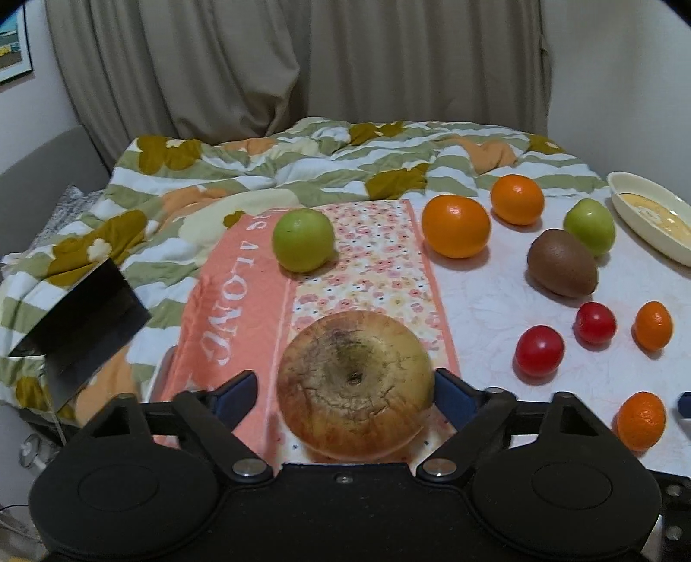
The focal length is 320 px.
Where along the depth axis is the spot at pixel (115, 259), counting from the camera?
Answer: It's roughly 69.8 centimeters from the lens.
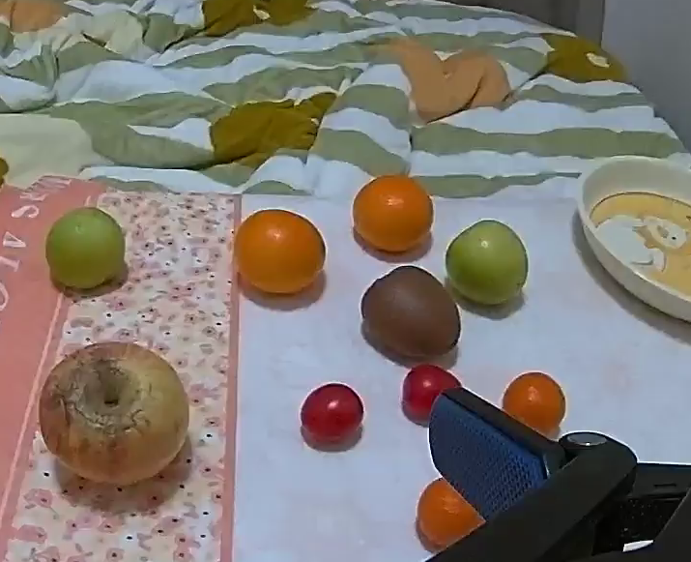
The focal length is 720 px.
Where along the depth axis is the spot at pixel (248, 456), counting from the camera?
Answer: It's roughly 37.2 centimeters from the lens.
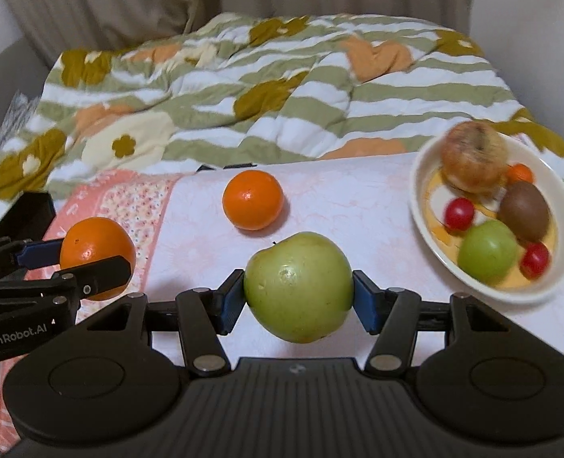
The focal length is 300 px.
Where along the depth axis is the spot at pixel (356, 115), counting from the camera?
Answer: It's roughly 64.0 centimeters from the lens.
